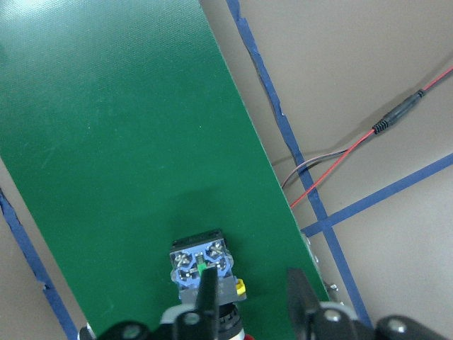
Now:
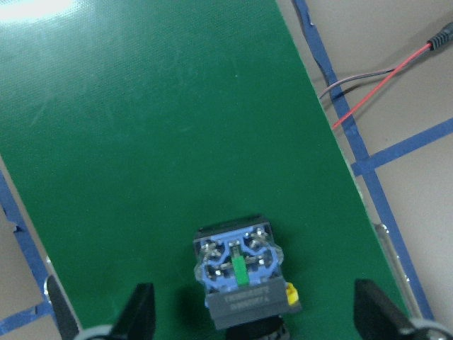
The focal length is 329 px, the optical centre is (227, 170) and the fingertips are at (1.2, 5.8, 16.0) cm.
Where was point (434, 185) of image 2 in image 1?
[379, 236]
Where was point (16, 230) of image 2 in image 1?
[45, 289]
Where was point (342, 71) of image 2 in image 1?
[307, 151]
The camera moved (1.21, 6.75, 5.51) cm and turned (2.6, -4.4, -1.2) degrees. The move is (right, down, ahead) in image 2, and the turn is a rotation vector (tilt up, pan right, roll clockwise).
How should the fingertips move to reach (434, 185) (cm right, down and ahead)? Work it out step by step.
Match in image 1: (379, 236)
Lens distortion: small
Corrected for the turn = (379, 236) rotated by (-2.6, 4.4, 1.2) degrees = (411, 258)
Disparity in y = 258 - 185 = 73 px
Pixels from centre = 258 - 170 = 88 px
Depth = (focal length × move down - pixels from centre × move ahead) / disparity = (329 × 6.75 - 88 × 5.51) / 73 = (2220.75 - 484.88) / 73 = 1735.87 / 73 = 23.8 cm
Right of the camera = (x - centre x) × depth / focal length = (434 - 227) × 23.8 / 329 = 15.0 cm
Down from the camera = (y - centre y) × depth / focal length = (185 - 170) × 23.8 / 329 = 1.1 cm
Offset = (right, down, depth) - fingertips = (15.0, 1.1, 23.8) - (1.2, 5.8, 16.0) = (13.8, -4.7, 7.8) cm
Would closing now pinch that exact spot? no
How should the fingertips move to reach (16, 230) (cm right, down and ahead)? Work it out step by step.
Match in image 1: (45, 289)
Lens distortion: small
Corrected for the turn = (45, 289) rotated by (-2.6, 4.4, 1.2) degrees = (71, 298)
Disparity in y = 298 - 230 = 68 px
Pixels from centre = 298 - 170 = 128 px
Depth = (focal length × move down - pixels from centre × move ahead) / disparity = (329 × 6.75 - 128 × 5.51) / 68 = (2220.75 - 705.28) / 68 = 1515.47 / 68 = 22.3 cm
Right of the camera = (x - centre x) × depth / focal length = (16 - 227) × 22.3 / 329 = -14.3 cm
Down from the camera = (y - centre y) × depth / focal length = (230 - 170) × 22.3 / 329 = 4.1 cm
Offset = (right, down, depth) - fingertips = (-14.3, 4.1, 22.3) - (1.2, 5.8, 16.0) = (-15.5, -1.7, 6.3) cm
Would closing now pinch that exact spot? no
